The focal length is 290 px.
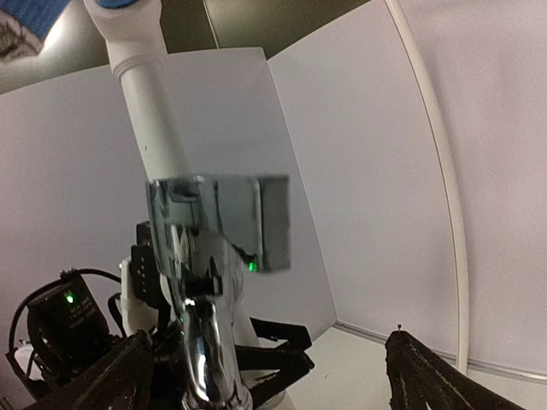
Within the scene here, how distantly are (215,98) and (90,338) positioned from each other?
67.7cm

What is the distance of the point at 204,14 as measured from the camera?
1058 mm

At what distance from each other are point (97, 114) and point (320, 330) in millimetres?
931

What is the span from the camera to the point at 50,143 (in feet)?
1.68

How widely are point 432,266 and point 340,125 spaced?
1.394 ft

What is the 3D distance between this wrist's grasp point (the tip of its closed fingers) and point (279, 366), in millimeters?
76

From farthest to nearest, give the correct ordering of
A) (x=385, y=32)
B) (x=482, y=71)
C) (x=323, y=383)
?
(x=323, y=383)
(x=385, y=32)
(x=482, y=71)

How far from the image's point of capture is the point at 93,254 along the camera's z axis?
572 mm

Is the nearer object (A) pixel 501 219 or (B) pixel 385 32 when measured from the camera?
(A) pixel 501 219

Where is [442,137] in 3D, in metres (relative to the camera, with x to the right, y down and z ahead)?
(0.334, -0.129, 0.485)

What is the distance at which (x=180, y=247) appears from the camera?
0.407 ft

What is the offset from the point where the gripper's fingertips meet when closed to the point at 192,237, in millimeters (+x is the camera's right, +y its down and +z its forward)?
(-35, -37, 31)

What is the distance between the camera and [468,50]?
1.318ft

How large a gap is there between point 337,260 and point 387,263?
0.19 m

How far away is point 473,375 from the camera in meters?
0.52

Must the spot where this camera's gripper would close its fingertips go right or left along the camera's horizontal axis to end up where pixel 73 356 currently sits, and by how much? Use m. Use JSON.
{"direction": "left", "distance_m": 0.145}

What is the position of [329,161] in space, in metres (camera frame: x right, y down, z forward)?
(0.172, -0.123, 0.799)

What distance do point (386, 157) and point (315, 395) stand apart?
64.4 centimetres

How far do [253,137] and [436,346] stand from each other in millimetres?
790

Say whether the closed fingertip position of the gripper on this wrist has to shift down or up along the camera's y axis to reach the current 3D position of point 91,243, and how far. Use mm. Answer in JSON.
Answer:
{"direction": "down", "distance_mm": 34}

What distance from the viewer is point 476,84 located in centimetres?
41.6

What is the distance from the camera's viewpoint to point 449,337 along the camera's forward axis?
62.4 centimetres

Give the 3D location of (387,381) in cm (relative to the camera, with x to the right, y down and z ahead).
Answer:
(31.8, 46.4, 63.9)

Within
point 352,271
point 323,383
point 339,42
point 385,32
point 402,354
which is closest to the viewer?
point 402,354

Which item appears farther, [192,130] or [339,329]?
[339,329]

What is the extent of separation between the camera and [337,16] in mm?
627

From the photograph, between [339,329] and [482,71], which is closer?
[482,71]
